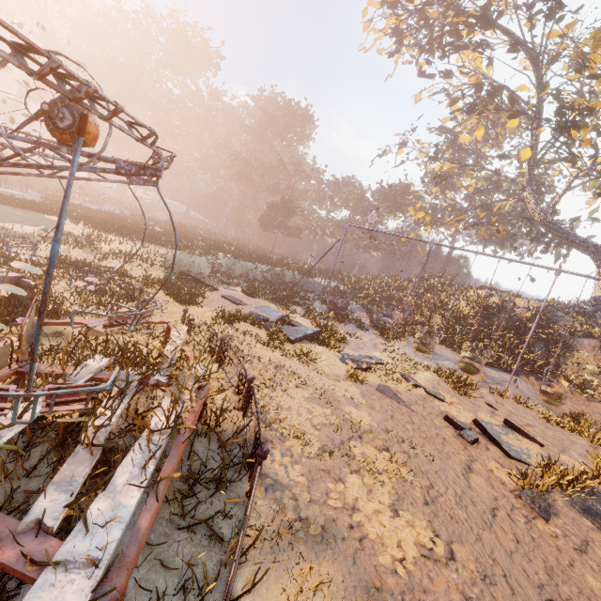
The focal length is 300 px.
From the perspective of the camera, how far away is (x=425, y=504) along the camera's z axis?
4.86m

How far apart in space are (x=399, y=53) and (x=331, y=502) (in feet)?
102

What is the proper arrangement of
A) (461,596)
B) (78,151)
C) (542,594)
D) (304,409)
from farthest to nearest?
(304,409), (542,594), (461,596), (78,151)

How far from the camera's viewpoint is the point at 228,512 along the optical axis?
3568 millimetres

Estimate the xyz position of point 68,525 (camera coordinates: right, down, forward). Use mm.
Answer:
(-2423, 2345, 3133)

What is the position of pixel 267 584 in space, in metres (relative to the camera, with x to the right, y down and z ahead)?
(-0.34, 2.94, 3.11)

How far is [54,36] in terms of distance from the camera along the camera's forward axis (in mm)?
40094

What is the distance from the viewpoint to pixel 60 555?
2184 millimetres

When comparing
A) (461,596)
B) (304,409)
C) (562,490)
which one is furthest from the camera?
(562,490)

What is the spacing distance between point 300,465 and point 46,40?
5974 centimetres

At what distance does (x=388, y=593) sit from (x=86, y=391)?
3.88 m

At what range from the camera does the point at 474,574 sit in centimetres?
392

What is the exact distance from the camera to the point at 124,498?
8.97ft

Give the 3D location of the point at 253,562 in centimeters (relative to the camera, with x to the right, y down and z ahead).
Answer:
(-52, 285, 327)

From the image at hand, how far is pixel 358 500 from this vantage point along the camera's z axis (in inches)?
176

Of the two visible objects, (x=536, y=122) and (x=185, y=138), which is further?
(x=185, y=138)

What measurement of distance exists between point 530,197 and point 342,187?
43.1 metres

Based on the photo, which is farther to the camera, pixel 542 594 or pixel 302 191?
pixel 302 191

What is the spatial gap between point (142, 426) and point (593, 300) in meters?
32.9

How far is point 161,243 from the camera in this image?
2023 centimetres

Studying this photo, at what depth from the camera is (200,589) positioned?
278cm

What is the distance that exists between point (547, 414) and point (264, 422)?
12.2 m

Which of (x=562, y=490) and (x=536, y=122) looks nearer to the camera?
(x=562, y=490)
